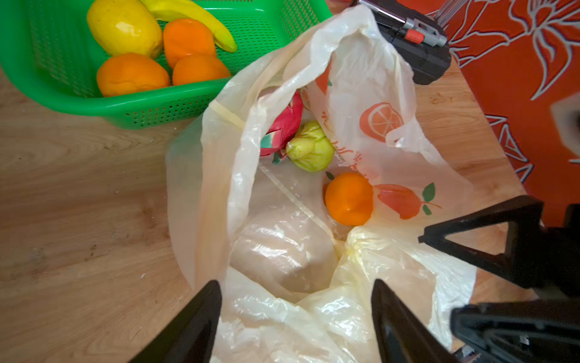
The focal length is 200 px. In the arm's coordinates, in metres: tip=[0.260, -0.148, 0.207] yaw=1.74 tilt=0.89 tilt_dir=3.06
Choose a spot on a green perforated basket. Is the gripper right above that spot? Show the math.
Green perforated basket: at (53, 57)
Where the gripper would land: (250, 274)
Gap right in the image ≈ -0.228 m
Gap up in the image ≈ 0.203 m
Image right, in the arm's axes = (cos(yaw), sin(yaw)) = (cos(1.74), sin(1.74)) = (-0.168, 0.986)
Image up, in the arm's axes = (-sin(yaw), cos(yaw)) = (-0.986, -0.168)
Move = gap right × image right + gap up × image up = -0.228 × (-0.168, 0.986) + 0.203 × (-0.986, -0.168) = (-0.162, -0.259) m
Target = tip + move = (0.260, -0.148) + (-0.162, -0.259) = (0.098, -0.407) m
Distance to move = √((-0.162)² + (-0.259)²) = 0.305 m
Lined up (within 0.02 m)? 0.305 ≥ 0.02, so no
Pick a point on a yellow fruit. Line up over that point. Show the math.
Yellow fruit: at (124, 27)
Where the gripper would land: (250, 274)
Gap right in the image ≈ -0.178 m
Gap up in the image ≈ 0.261 m
Image right, in the arm's axes = (cos(yaw), sin(yaw)) = (cos(1.74), sin(1.74)) = (-0.168, 0.986)
Image up, in the arm's axes = (-sin(yaw), cos(yaw)) = (-0.986, -0.168)
Move = gap right × image right + gap up × image up = -0.178 × (-0.168, 0.986) + 0.261 × (-0.986, -0.168) = (-0.227, -0.219) m
Target = tip + move = (0.260, -0.148) + (-0.227, -0.219) = (0.033, -0.367) m
Distance to move = √((-0.227)² + (-0.219)²) = 0.315 m
Lined up to begin with (within 0.02 m)? 0.315 ≥ 0.02, so no
